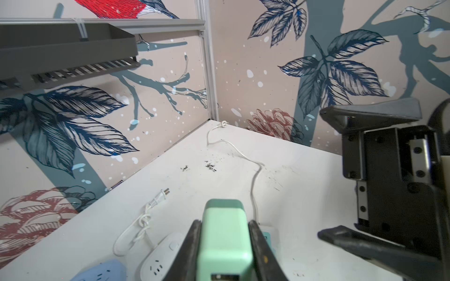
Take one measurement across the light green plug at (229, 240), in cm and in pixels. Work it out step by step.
Physical span ~ 2.3 cm
Edges: (200, 239), (250, 241)
Span in pixels = sqrt((250 - 200)**2 + (241 - 239)**2) = 50 px
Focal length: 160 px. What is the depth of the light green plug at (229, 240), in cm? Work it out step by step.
Distance from the camera = focal length * physical span / span in pixels = 160 * 2.3 / 50 = 7.4 cm
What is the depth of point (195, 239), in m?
0.077
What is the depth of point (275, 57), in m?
0.583
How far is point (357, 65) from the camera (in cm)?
47.1
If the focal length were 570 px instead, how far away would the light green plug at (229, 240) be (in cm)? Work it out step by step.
Distance from the camera = focal length * physical span / span in pixels = 570 * 2.3 / 50 = 26.2 cm
